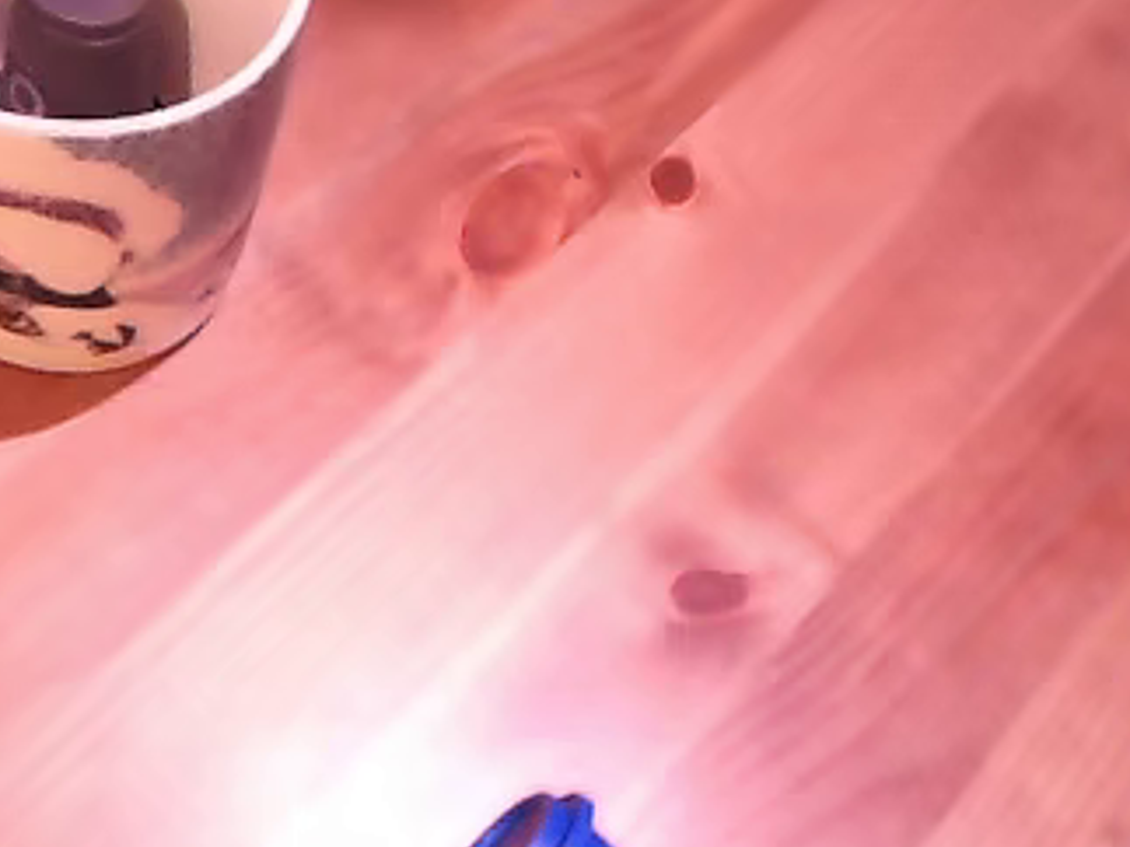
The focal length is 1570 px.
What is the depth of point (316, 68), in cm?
35.1
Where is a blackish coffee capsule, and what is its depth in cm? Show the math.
Pixel: (96, 33)
Edge pixels: (8, 29), (187, 29)
Size in the image = 187 - 8 = 179 px
Physical size: about 3.3 cm
Depth = focal length * physical size / size in the image = 1570 * 3.3 / 179 = 28.9 cm
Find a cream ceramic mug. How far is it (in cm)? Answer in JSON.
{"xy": [71, 243], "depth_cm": 26.5}
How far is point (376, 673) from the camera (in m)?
0.30
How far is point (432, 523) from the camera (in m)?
0.32
